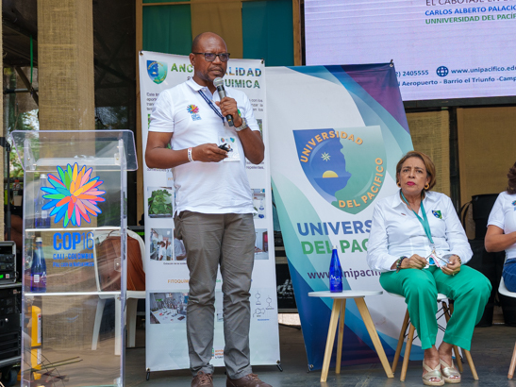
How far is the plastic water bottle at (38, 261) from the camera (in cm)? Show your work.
Endpoints: (38, 236), (38, 292)
True span ≈ 23.1 cm
Span in the image = 292 - 236 = 56 px
Focal length ≈ 840 px
Distance from the camera = focal length * true span / span in the image = 840 * 23.1 / 56 = 346.5 cm
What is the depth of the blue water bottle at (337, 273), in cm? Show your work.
Endpoints: (335, 247), (336, 292)
True span ≈ 24.0 cm
Span in the image = sqrt((336 - 335)^2 + (292 - 247)^2) = 45 px
Distance from the camera = focal length * true span / span in the image = 840 * 24.0 / 45 = 448.0 cm
